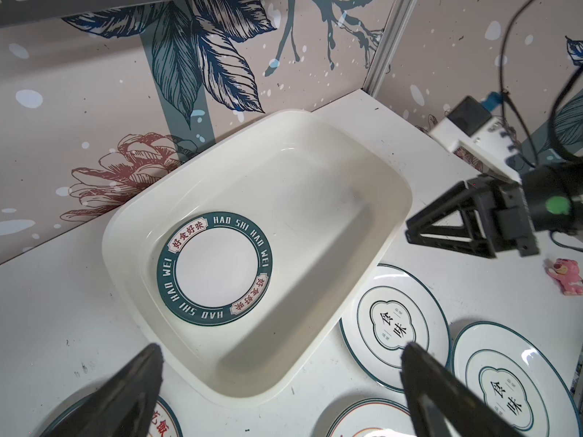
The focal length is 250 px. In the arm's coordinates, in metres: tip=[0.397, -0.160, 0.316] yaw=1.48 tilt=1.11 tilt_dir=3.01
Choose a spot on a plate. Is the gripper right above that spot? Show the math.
Plate: at (393, 316)
Spot straight below the gripper: (261, 390)
Error right in the picture ≈ 0.218 m
Error up in the picture ≈ 0.100 m
Picture right, in the arm's axes = (cos(yaw), sin(yaw)) = (cos(1.48), sin(1.48)) = (0.091, 0.996)
Picture up, in the arm's axes = (-sin(yaw), cos(yaw)) = (-0.996, 0.091)
Move = error right × picture right + error up × picture up = 0.218 × (0.091, 0.996) + 0.100 × (-0.996, 0.091) = (-0.080, 0.226) m
Goal = tip + move = (0.397, -0.160) + (-0.080, 0.226) = (0.317, 0.066) m
Length of the move = √((-0.080)² + 0.226²) = 0.240 m
Lined up (within 0.02 m)? 0.240 ≥ 0.02, so no
